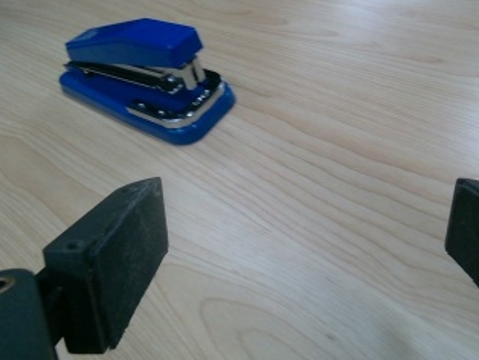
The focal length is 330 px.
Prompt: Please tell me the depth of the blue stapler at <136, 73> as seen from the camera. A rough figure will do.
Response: It's about 21 centimeters away.

